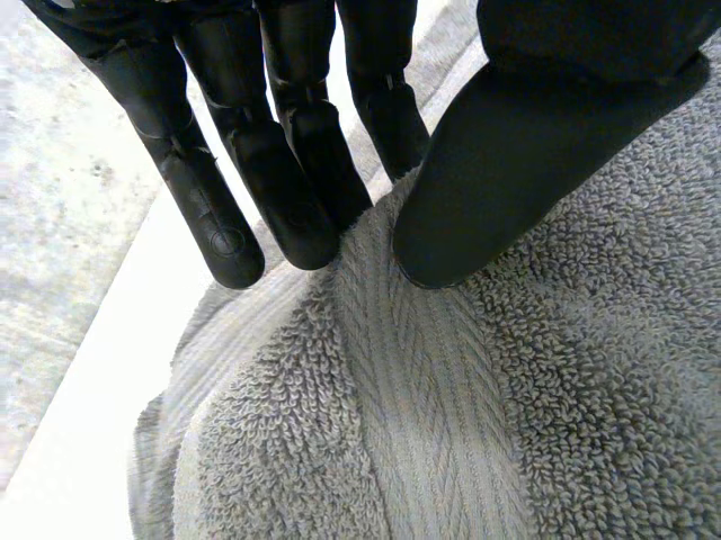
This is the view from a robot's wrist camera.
**Question:** From the camera's point of view, is the spot at 110,137 or the spot at 117,446 farther away? Use a full sentence.
**Answer:** Of the spot at 117,446 and the spot at 110,137, the one farther from the camera is the spot at 110,137.

**Question:** How far apart, point to point, are the spot at 96,488 and the spot at 39,227, in millimetres? Use a full sentence.
**Answer:** From the spot at 96,488 to the spot at 39,227 it is 325 mm.

**Question:** Compared to the spot at 96,488, how much farther from the lens is the spot at 162,285, in millimetres? Use a full sentence.
**Answer:** Compared with the spot at 96,488, the spot at 162,285 is farther from the lens by 123 mm.

**Question:** Work out how far the spot at 39,227 is from the camera's viewpoint. (in millimetres) Use a full sentence.
**Answer:** The spot at 39,227 is at a depth of 497 mm.

**Question:** Estimate the camera's range to the spot at 126,254. (in millimetres) Use a full sentence.
**Answer:** Relative to the camera, the spot at 126,254 sits at a depth of 563 mm.

